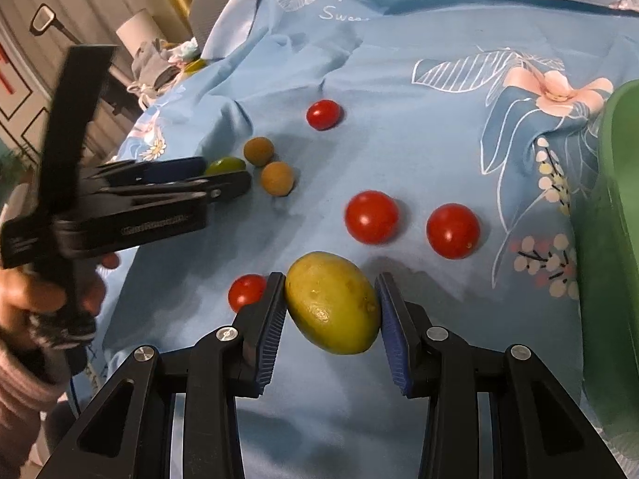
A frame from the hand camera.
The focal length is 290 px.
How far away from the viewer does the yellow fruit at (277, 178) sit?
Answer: The camera is 20.7 centimeters from the yellow fruit at (277, 178).
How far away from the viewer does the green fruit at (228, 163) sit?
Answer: The camera is 23.0 centimeters from the green fruit at (228, 163).
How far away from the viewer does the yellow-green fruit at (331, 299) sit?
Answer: The camera is 9.6 centimeters from the yellow-green fruit at (331, 299).
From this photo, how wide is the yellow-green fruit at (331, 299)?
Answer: Best guess: 3.2 centimeters.
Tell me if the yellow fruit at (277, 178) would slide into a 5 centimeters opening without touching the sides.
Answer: Yes
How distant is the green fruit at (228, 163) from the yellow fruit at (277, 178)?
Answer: About 5.5 centimeters, straight-line.
